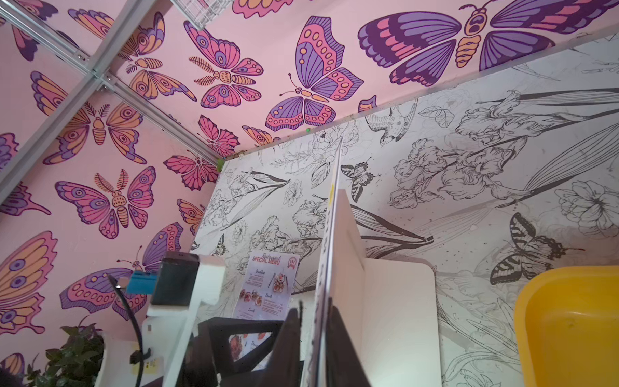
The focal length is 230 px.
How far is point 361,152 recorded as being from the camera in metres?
0.483

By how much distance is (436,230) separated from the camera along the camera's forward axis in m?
0.339

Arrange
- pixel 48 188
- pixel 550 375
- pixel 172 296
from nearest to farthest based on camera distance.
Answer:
pixel 172 296 → pixel 550 375 → pixel 48 188

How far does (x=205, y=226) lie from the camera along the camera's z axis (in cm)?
70.1

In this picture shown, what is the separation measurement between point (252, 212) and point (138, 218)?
1.146ft

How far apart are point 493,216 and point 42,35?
0.960 metres

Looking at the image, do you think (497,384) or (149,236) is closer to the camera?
(497,384)

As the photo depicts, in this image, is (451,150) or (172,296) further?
(451,150)

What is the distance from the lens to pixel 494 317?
263 mm

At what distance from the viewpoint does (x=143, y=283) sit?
165 mm

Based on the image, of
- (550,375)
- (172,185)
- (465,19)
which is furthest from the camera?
(172,185)

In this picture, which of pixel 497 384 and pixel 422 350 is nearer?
pixel 497 384

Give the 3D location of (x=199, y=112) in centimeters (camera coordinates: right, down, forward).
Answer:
(-33.2, -22.7, 69.2)

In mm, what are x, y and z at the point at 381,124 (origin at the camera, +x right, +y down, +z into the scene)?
(153, -136, 487)

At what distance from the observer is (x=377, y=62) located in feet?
1.505

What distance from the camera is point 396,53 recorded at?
43.8 centimetres

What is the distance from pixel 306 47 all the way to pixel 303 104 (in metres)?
0.140

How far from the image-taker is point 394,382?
0.945 ft

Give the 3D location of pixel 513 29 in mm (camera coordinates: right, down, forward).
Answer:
(334, -249, 369)

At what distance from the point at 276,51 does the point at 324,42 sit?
0.105m

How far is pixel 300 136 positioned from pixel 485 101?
0.416 m

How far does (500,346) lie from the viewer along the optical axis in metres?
0.251

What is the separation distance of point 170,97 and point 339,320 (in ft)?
2.526
